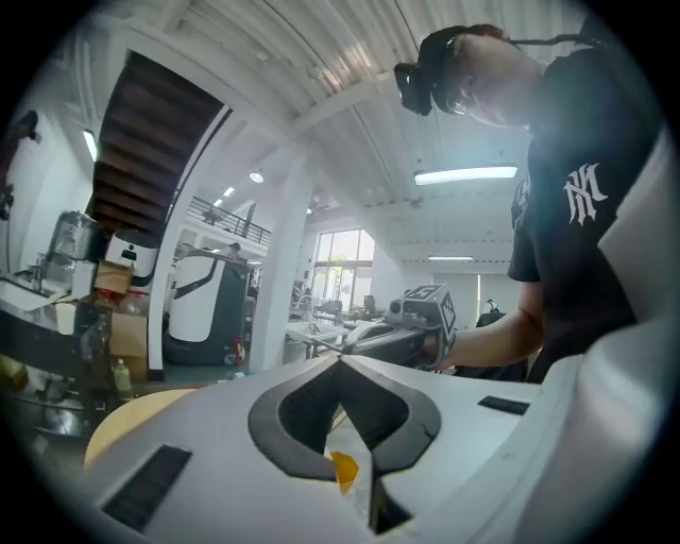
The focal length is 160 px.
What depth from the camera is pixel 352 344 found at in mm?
158

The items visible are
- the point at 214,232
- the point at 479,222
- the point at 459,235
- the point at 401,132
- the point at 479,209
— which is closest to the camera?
the point at 401,132

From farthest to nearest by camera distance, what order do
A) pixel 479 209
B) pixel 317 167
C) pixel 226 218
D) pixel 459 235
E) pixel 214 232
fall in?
pixel 226 218
pixel 214 232
pixel 459 235
pixel 479 209
pixel 317 167

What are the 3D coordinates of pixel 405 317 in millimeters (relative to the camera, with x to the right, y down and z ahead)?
(92, 65, 218)

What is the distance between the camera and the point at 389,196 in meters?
2.450

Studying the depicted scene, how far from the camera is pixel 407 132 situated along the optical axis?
1306 millimetres

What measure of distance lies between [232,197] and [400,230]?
6.584m

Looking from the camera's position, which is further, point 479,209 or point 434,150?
point 479,209

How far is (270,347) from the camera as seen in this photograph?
1.243 m

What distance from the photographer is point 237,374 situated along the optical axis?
107.1 cm

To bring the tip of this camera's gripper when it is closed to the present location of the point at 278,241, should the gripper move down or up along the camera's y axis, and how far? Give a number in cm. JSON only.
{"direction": "up", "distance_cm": 32.9}

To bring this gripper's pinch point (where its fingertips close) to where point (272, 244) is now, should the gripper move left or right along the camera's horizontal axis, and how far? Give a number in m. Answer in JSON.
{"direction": "left", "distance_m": 0.647}

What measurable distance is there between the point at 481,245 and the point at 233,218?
871.4cm

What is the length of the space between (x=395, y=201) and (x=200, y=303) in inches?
117.28

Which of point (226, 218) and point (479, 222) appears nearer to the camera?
point (479, 222)

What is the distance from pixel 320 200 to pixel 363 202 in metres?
4.024

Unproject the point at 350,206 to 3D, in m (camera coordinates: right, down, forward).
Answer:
(0.146, -1.075, 2.516)

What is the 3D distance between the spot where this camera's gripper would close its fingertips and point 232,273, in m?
1.626

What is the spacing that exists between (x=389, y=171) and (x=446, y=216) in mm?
1538

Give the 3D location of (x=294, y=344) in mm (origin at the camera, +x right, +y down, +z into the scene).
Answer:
(-538, 845, 1737)

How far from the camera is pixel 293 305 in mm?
3017

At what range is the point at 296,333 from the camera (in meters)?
1.340

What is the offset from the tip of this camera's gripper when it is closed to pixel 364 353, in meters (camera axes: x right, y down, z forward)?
(0.016, 0.028, 0.040)

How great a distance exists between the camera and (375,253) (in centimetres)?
624.7

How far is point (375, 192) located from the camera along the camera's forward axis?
242.2 centimetres

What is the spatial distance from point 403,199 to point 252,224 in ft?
20.697

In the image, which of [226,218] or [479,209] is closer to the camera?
[479,209]
